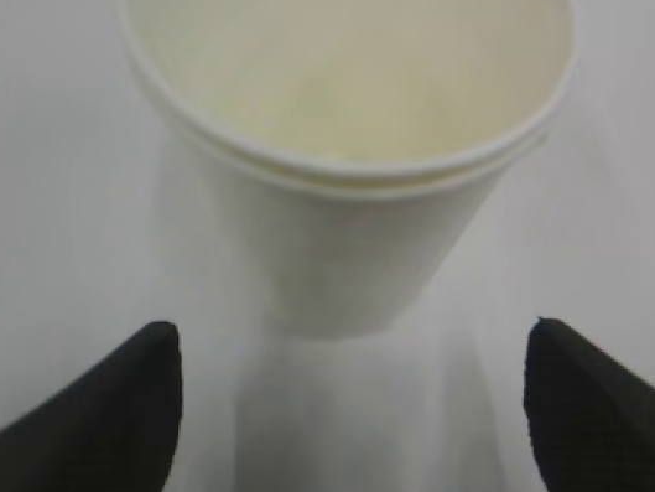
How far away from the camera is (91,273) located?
0.165 metres

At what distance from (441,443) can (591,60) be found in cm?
14.3

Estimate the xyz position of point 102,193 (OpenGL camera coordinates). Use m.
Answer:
(-0.065, 0.015, -0.177)

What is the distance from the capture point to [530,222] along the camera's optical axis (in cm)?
17.6

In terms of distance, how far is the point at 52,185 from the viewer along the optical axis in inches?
7.01

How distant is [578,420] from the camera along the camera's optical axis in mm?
97

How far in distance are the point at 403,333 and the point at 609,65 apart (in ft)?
0.413

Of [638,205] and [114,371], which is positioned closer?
[114,371]

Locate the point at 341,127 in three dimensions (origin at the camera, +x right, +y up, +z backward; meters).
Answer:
(0.004, 0.033, -0.165)

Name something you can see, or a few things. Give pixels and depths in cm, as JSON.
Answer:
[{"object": "paper cup", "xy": [349, 139], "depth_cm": 16.9}]

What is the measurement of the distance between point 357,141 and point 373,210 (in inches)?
3.18

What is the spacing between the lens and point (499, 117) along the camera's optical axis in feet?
0.390

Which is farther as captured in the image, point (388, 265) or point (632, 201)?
point (632, 201)

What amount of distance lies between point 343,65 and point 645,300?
0.336 ft

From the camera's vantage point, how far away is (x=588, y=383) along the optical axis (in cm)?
9.3

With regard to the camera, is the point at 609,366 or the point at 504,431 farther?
the point at 504,431

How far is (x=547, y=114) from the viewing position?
7.62 inches

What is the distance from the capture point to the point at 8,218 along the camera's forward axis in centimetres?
17.2
